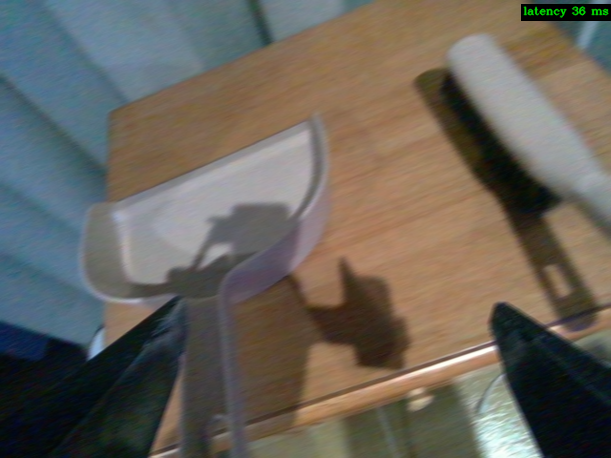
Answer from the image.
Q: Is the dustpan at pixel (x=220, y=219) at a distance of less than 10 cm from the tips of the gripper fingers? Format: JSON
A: {"estimate": false}
